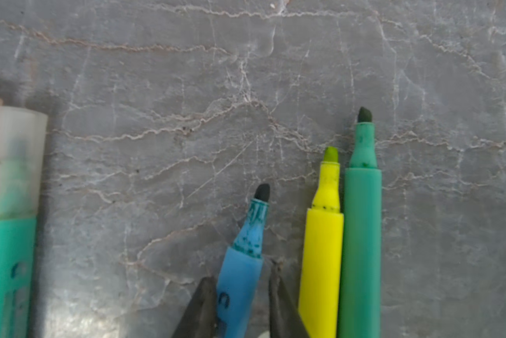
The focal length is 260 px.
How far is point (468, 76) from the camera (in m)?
0.142
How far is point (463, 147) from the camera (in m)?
0.136
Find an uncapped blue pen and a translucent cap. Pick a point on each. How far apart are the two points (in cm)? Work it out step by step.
Uncapped blue pen: at (251, 234), depth: about 10.1 cm
Translucent cap: at (15, 161), depth: about 9.0 cm
Offset across the image: about 8.5 cm
Depth offset = 10.1 - 9.0 = 1.1 cm
Straight-line distance = sqrt(offset across the image^2 + depth offset^2) = sqrt(8.5^2 + 1.1^2) = 8.6 cm
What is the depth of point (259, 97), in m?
0.120
